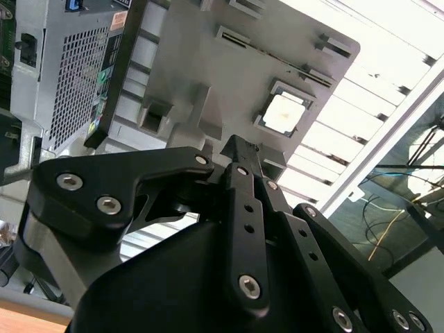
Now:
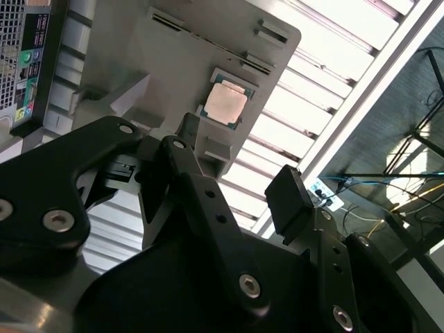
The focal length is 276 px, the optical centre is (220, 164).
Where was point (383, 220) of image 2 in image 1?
[404, 211]
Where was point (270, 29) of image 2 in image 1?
[334, 45]
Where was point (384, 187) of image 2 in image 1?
[406, 178]
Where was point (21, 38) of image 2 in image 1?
[102, 60]
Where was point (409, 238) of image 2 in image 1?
[430, 228]
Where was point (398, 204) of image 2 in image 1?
[420, 194]
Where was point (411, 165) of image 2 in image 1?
[435, 155]
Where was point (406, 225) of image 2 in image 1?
[427, 215]
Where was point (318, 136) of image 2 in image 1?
[367, 141]
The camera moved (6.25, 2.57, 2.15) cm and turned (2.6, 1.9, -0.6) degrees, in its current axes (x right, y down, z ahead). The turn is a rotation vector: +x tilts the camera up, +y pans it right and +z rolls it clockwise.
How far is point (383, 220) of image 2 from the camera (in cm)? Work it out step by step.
Same point in image 1: (404, 211)
Lens distortion: small
Corrected for the turn = (404, 211) rotated by (-2.6, -1.9, 0.6) degrees = (392, 225)
Disparity in x = 392 - 383 = 9 px, too small to triangulate
Depth ≈ 147.1 cm
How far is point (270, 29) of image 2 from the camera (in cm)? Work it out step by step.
Same point in image 1: (334, 45)
Lens distortion: small
Corrected for the turn = (334, 45) rotated by (-2.6, -1.9, 0.6) degrees = (323, 62)
Disparity in x = 323 - 270 = 53 px
Pixels from centre = 323 - 220 = 103 px
Depth = (focal length · move right - pixels from centre · move ahead) / disparity = (276 · 6.25 - 103 · 2.15) / 53 = (1725 - 221.45) / 53 = 1503.55 / 53 = 28.4 cm
